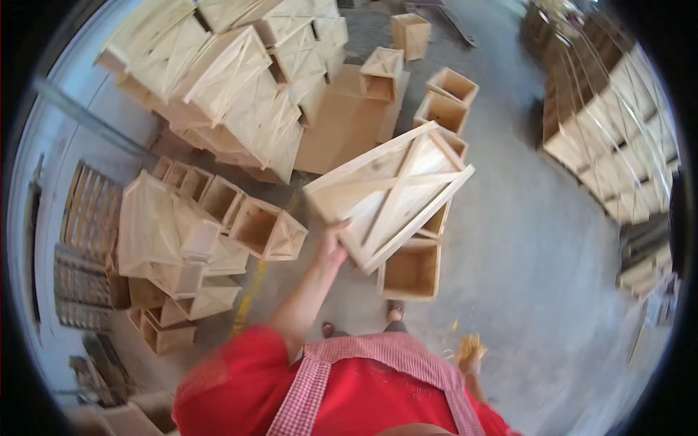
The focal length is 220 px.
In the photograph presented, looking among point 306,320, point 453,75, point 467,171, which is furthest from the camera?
point 453,75

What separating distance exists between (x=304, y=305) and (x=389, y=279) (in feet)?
3.162

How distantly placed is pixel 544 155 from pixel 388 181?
155.1cm

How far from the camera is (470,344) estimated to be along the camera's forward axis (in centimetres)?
59.1

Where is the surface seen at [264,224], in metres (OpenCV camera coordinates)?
(-0.442, 0.016, 1.183)

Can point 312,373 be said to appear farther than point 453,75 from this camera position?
No

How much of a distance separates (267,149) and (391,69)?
981 millimetres

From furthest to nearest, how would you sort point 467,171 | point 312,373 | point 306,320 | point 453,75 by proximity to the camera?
point 453,75
point 467,171
point 306,320
point 312,373

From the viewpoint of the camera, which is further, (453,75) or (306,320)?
(453,75)

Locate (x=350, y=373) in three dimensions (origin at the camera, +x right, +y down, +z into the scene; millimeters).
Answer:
(7, 181, 221)

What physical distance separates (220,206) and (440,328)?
141.4 cm

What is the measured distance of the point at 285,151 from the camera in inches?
50.21

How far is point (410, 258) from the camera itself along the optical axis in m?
1.259

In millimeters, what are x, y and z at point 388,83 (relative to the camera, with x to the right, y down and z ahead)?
(309, -984, 1352)

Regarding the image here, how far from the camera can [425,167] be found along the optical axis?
57.0 cm

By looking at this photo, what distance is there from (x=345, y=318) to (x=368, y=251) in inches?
31.96

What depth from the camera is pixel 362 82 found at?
4.336ft

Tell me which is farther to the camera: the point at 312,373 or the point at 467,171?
the point at 467,171

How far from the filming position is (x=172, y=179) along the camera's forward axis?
3.688 ft

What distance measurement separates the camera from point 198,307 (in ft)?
3.047

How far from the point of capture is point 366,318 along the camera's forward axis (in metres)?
1.141

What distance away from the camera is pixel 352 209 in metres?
0.513

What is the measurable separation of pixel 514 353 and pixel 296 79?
7.670 feet
